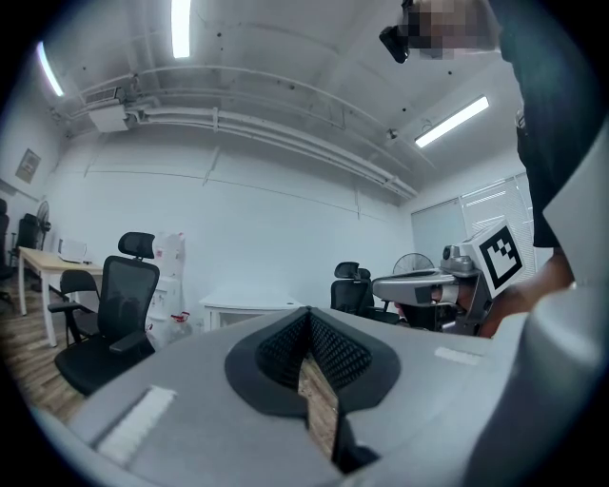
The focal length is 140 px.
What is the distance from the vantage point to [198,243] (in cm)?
137.9

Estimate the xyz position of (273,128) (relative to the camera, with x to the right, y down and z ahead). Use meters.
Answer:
(-0.363, -1.295, 1.384)

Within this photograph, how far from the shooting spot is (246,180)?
1.701 meters

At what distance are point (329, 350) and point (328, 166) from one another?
8.475 feet

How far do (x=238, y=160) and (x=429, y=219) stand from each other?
3273 millimetres

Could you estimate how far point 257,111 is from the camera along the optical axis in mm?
1720

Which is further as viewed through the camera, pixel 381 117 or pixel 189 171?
pixel 381 117

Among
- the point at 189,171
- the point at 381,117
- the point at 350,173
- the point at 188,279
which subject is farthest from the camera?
the point at 350,173

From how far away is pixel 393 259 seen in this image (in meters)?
2.417

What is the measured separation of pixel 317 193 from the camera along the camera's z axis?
205.3cm

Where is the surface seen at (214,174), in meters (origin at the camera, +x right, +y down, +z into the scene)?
(-1.147, -0.851, 1.553)

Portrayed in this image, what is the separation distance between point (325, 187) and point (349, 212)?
0.543 metres

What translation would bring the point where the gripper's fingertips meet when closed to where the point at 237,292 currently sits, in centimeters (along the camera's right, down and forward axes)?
(-74.2, 50.0, 132.0)

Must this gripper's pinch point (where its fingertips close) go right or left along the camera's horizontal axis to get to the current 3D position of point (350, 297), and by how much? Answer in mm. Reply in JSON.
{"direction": "right", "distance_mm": 444}

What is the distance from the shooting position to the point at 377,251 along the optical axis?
7.520ft

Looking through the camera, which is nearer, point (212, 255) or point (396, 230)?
point (212, 255)

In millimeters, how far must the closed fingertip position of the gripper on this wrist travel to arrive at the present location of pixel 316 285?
1768

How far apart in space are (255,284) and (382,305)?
6.563 feet

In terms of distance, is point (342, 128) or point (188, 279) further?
point (342, 128)

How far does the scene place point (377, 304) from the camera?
207.8 cm

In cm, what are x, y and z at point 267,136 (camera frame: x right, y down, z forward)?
(-44.5, -125.7, 146.8)

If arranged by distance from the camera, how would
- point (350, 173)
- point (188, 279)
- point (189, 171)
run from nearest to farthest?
point (188, 279), point (189, 171), point (350, 173)

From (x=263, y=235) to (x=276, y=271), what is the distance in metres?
0.455

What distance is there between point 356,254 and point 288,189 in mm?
1368

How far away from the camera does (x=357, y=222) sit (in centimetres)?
224.0

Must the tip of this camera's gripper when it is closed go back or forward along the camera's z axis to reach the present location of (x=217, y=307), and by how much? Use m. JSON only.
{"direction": "forward", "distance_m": 0.818}

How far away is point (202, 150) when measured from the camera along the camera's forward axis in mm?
1528
